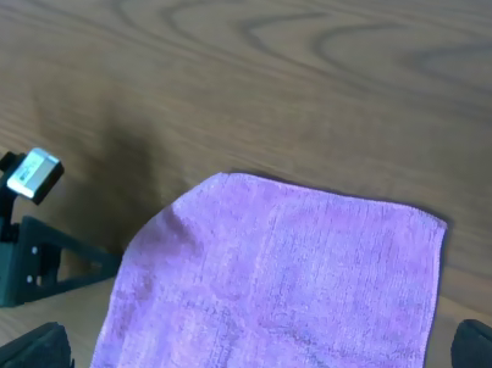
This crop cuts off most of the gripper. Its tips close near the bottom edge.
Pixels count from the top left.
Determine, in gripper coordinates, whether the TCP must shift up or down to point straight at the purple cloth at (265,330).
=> Down.
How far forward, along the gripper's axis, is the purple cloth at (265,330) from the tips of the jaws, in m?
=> 0.213 meters forward.
